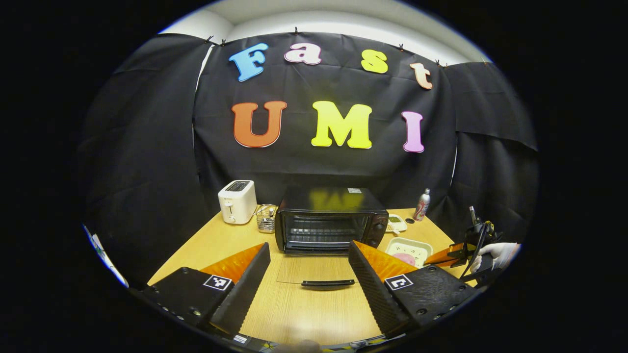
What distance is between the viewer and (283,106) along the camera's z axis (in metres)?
0.741

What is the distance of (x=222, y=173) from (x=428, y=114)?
1378mm

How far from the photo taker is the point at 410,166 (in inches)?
32.69

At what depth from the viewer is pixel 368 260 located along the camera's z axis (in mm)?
104

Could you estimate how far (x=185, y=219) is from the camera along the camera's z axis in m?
0.678

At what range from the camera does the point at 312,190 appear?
0.573 m

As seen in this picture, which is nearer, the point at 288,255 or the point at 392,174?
the point at 288,255

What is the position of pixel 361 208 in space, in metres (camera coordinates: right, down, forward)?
(0.143, 0.091, 0.432)

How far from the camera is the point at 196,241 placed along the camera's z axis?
0.432 metres

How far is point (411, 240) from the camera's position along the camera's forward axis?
458mm

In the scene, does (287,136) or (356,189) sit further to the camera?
(287,136)

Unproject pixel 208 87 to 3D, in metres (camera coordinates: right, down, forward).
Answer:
(-0.641, -0.658, 0.634)

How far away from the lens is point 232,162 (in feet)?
2.606

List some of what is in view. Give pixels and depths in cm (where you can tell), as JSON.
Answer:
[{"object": "wire basket", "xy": [266, 218]}, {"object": "black electric oven", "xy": [326, 220], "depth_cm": 60.5}, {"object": "white toaster", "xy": [237, 201], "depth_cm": 55.6}, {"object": "white plate", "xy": [408, 251], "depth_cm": 42.8}]

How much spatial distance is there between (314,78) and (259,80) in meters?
0.311

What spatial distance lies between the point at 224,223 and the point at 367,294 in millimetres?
673

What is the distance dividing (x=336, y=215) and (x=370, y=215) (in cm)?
9.8

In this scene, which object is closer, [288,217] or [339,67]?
[288,217]
